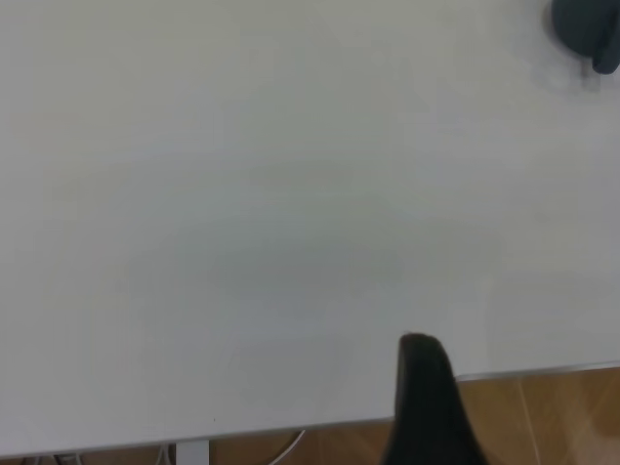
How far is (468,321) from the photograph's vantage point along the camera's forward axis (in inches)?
18.91

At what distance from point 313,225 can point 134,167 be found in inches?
6.45

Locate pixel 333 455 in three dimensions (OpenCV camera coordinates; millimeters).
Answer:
(50, 469, 1324)

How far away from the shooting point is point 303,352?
473 millimetres

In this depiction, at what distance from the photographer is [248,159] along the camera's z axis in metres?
0.546

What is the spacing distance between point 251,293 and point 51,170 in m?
0.209

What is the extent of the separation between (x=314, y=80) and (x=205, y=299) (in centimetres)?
22.9

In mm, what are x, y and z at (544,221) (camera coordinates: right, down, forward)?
(191, -9, 514)

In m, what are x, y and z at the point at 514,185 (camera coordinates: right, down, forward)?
(0.172, -0.039, 0.529)

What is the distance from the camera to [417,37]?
599 millimetres

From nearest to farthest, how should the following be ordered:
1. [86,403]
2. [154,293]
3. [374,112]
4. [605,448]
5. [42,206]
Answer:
[86,403] < [154,293] < [42,206] < [374,112] < [605,448]

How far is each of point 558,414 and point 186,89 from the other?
124.3 centimetres

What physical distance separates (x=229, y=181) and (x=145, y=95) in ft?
0.398

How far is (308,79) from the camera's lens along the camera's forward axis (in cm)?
58.0

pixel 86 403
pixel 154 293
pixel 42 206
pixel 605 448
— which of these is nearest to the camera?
pixel 86 403

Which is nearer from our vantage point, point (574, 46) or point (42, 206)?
point (42, 206)

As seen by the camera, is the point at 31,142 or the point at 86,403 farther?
the point at 31,142

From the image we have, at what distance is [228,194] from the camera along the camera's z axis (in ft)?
1.743

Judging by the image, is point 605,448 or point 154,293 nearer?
point 154,293

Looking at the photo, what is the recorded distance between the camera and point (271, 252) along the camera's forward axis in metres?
0.508

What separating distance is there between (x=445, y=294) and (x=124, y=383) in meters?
0.251

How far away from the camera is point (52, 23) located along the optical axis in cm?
61.4

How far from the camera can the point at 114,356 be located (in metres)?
0.474
